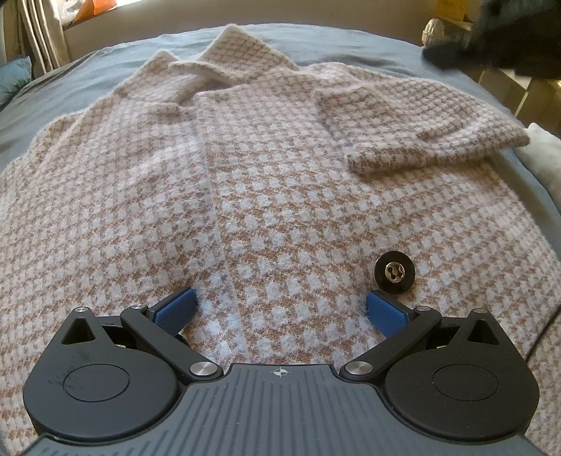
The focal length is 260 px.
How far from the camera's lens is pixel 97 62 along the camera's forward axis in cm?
44.0

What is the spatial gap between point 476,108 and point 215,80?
32.0 centimetres

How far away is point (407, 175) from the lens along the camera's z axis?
0.629 ft

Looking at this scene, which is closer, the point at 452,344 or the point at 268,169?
the point at 452,344

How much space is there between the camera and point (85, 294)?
0.124 metres

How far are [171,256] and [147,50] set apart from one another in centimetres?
58.0

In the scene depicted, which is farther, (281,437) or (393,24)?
(393,24)

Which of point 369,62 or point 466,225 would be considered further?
point 369,62

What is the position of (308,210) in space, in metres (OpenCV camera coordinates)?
(0.017, -0.013, 0.163)

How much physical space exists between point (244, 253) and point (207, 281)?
0.083 ft

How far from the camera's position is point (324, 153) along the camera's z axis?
196 mm

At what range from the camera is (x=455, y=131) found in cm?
22.3

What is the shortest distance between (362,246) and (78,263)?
0.604ft

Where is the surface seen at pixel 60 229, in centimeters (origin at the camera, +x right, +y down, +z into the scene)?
(-16.5, -0.2, 14.6)

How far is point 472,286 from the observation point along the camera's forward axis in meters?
0.142

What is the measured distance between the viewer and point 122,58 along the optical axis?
42.4cm

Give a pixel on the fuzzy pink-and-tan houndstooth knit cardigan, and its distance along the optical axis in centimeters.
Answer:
(267,196), 16.3 centimeters

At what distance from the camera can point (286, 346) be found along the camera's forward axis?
118 millimetres

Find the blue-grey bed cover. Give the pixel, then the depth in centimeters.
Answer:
[105,67], 39.6 centimeters
